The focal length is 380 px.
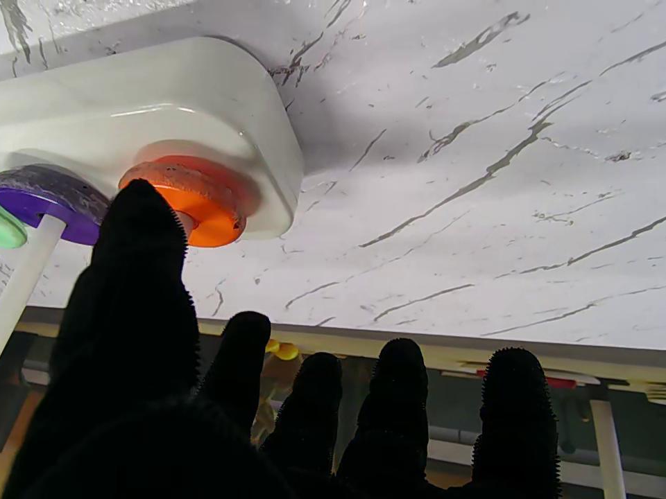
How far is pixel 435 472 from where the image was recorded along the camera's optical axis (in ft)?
1.78

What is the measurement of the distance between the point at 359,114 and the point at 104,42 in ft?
0.33

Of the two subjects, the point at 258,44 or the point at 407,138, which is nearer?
the point at 258,44

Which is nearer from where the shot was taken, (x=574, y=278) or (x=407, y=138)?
(x=407, y=138)

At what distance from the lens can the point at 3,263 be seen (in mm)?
410

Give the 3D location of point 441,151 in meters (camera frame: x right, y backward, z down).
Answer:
(0.044, -0.163, -0.040)

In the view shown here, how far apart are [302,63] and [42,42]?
0.10 meters

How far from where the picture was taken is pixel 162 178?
0.13 m

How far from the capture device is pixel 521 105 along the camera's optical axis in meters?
0.14

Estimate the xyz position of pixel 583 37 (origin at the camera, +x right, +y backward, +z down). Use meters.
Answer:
(0.071, -0.117, -0.060)

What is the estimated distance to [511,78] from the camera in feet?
0.43

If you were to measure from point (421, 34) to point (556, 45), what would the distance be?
0.04m

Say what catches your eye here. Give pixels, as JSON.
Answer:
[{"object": "purple ring", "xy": [44, 202]}, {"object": "orange ring", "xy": [199, 202]}]

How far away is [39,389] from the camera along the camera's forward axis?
0.76 metres

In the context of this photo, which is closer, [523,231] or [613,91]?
[613,91]

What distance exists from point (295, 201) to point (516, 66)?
0.290 ft

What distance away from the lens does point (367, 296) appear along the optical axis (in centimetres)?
31.5

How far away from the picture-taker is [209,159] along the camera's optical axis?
0.424 ft
